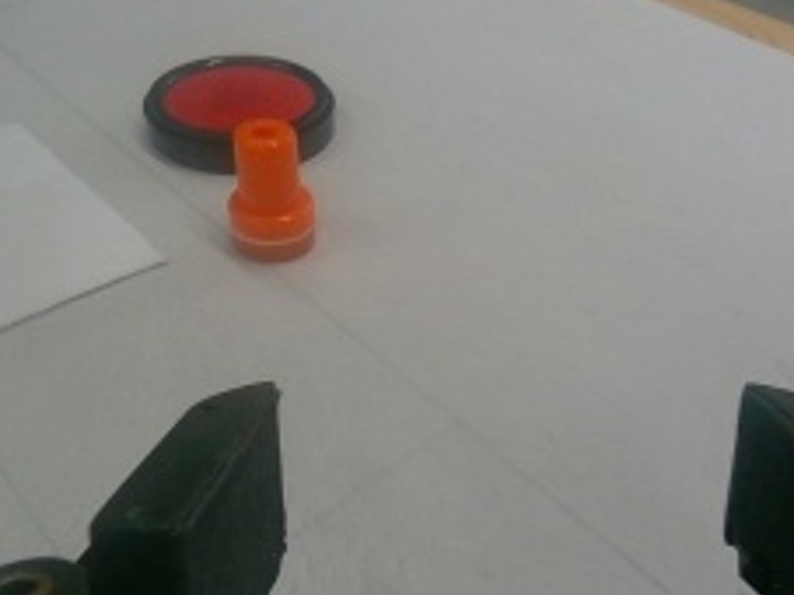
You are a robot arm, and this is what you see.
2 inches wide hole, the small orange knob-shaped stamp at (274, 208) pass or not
Yes

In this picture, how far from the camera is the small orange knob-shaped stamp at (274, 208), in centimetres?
22

